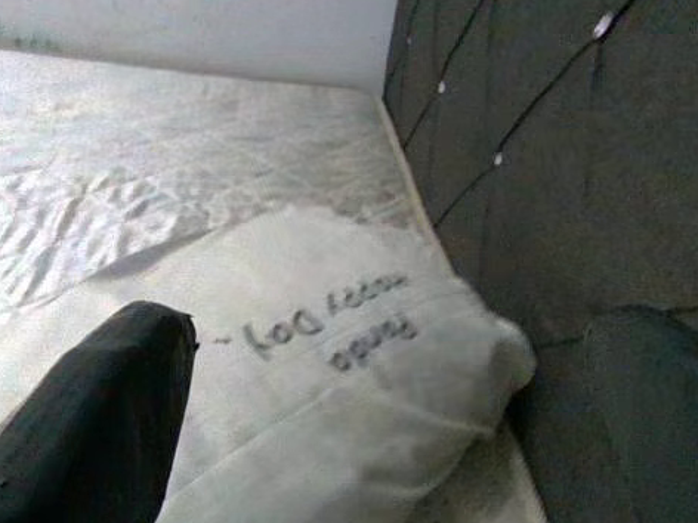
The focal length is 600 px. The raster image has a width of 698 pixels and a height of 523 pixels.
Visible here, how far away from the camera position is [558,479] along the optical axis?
1.618 ft

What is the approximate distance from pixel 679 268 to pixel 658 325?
328 millimetres

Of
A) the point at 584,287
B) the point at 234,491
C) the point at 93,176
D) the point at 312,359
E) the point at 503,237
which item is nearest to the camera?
the point at 234,491

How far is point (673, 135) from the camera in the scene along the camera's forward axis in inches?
15.42

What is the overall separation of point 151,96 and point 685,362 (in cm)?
117.0

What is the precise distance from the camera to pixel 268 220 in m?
0.580

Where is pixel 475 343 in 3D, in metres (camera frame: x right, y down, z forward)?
(0.106, 0.069, 0.501)

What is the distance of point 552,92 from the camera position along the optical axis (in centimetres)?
55.3

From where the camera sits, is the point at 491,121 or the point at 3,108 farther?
the point at 3,108

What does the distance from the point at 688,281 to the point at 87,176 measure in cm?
78.0

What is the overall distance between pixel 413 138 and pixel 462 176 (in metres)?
0.272

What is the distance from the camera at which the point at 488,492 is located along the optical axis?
1.711 ft

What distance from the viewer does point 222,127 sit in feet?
3.493

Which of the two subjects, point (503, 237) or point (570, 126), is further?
point (503, 237)

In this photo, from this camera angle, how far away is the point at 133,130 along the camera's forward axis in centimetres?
100.7

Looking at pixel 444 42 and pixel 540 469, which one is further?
pixel 444 42

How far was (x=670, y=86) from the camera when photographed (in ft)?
1.313

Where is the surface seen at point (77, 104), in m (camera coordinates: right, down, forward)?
(-0.471, -0.272, 1.060)

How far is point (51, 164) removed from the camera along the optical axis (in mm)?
883

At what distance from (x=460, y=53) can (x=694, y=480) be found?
799 millimetres

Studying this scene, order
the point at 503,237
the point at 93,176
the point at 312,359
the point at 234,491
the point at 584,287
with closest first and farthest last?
the point at 234,491, the point at 312,359, the point at 584,287, the point at 503,237, the point at 93,176

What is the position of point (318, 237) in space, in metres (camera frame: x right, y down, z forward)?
(-0.026, -0.021, 0.538)

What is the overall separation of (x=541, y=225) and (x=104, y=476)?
1.748ft
